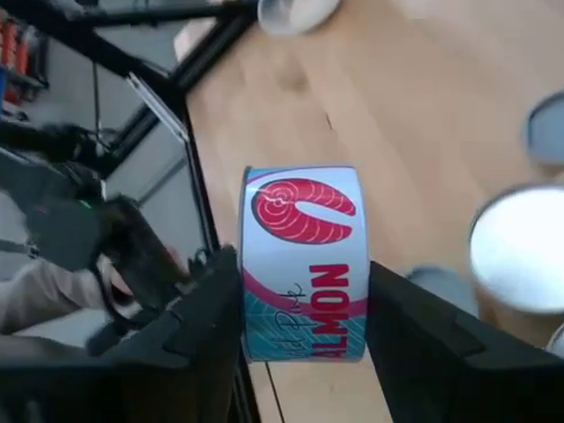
1. depth from camera for point (x=455, y=300)
Answer in m.
0.257 metres
2. Which one is farther, camera-wise: point (x=227, y=367) or point (x=559, y=213)?
Point (x=559, y=213)
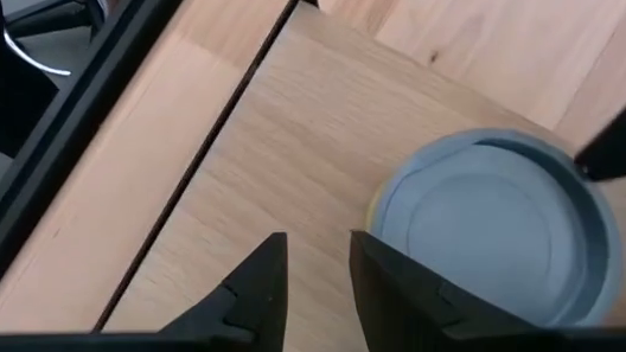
3. depth from camera for point (x=291, y=343)
Answer in m.
0.135 metres
4. Which one is farther, camera-wise: point (x=569, y=45) or point (x=268, y=315)?
Point (x=569, y=45)
